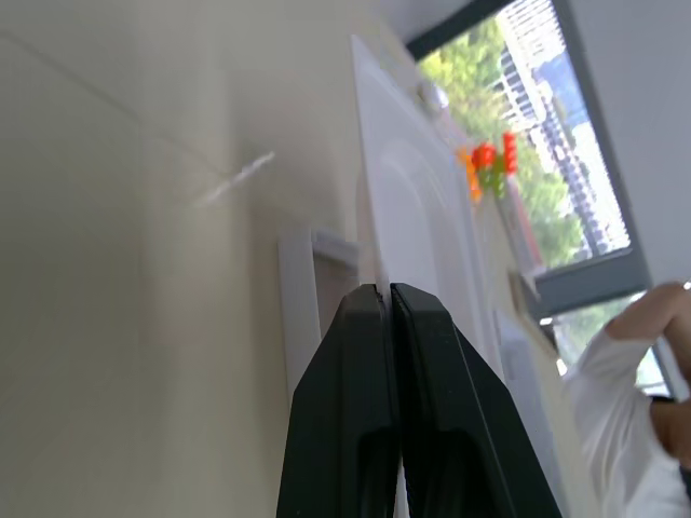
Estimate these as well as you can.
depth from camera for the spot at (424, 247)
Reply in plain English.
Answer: It's roughly 189 millimeters from the lens.
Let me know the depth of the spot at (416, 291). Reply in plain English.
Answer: Maybe 89 millimeters.
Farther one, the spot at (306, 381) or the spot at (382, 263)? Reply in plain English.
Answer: The spot at (382, 263) lies farther out.
